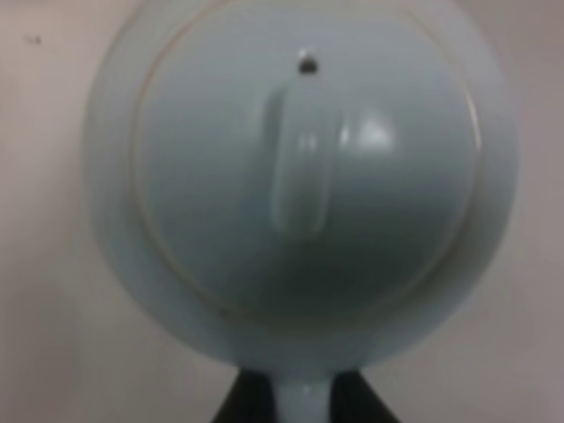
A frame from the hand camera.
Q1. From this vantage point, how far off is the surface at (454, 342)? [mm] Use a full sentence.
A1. The surface at (454, 342) is at a depth of 263 mm.

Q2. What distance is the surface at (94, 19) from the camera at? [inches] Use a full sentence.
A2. The estimated depth of the surface at (94, 19) from the camera is 7.6 in.

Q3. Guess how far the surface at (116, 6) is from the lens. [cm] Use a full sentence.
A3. Along the camera's viewing axis, the surface at (116, 6) is 19.8 cm out.

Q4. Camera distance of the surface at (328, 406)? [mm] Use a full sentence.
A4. The surface at (328, 406) lies at roughly 105 mm from the camera.

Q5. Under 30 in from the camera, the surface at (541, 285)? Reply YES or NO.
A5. YES

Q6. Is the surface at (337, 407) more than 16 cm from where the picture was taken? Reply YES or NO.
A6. NO

